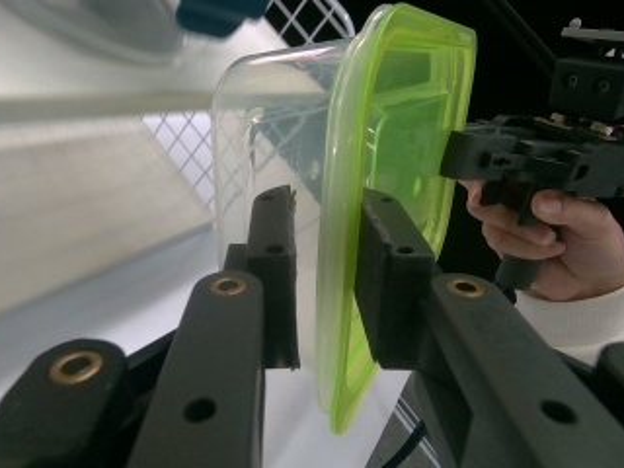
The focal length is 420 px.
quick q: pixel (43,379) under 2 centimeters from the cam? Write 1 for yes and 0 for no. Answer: 0
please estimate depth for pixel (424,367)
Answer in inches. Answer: The depth is 3.3 inches.
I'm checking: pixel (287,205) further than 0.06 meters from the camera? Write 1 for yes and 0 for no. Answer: 1
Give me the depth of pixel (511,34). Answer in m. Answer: Looks like 1.022 meters.
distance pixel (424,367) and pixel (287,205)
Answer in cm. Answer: Just about 4.9 centimeters.
